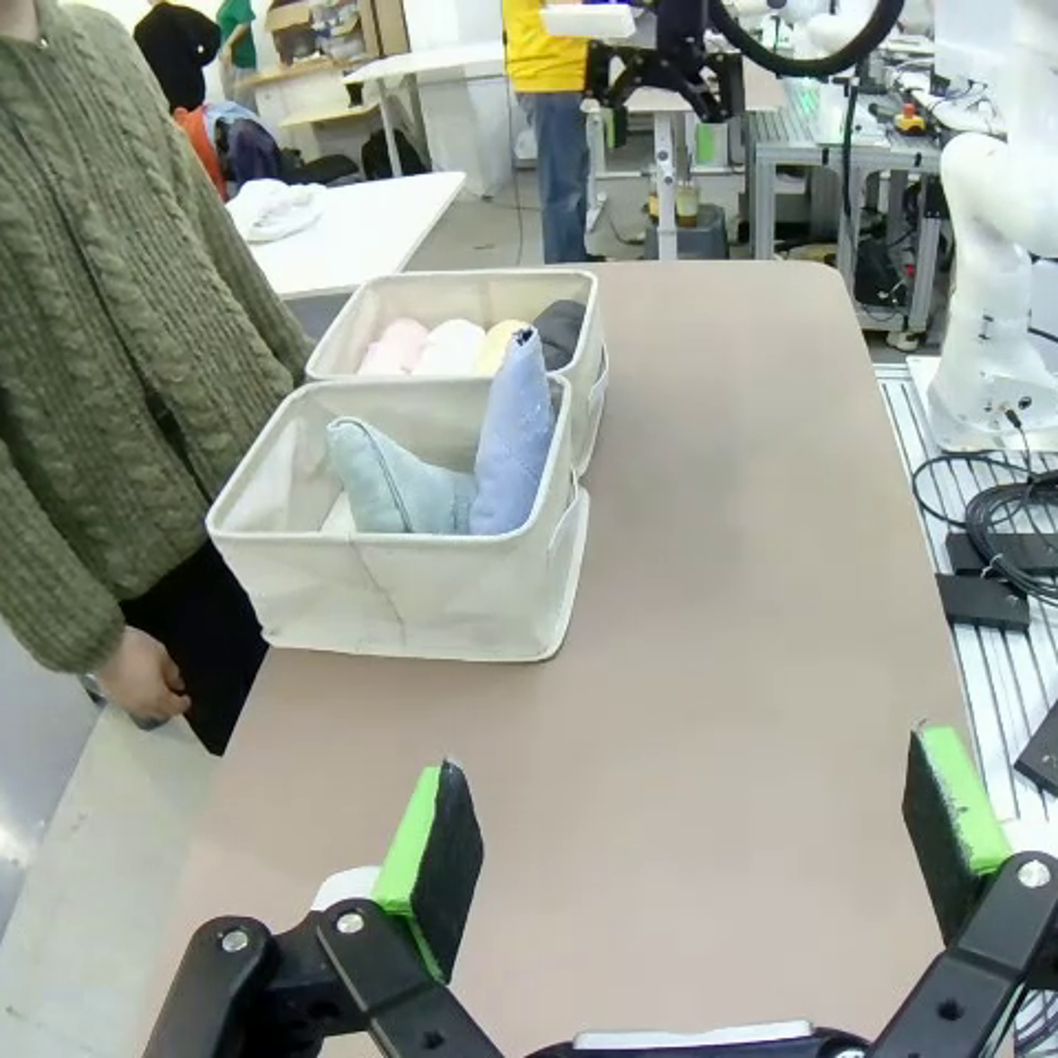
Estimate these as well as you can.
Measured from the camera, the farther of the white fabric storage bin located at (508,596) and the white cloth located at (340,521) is the white cloth.
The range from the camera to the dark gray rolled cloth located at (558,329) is 839 millimetres.
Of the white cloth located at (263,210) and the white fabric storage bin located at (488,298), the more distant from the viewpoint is the white cloth.
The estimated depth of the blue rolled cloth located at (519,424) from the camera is 644 millimetres.
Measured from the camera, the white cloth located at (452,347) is 884 millimetres away.
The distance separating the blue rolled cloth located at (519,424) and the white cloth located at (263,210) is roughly 1227 millimetres.
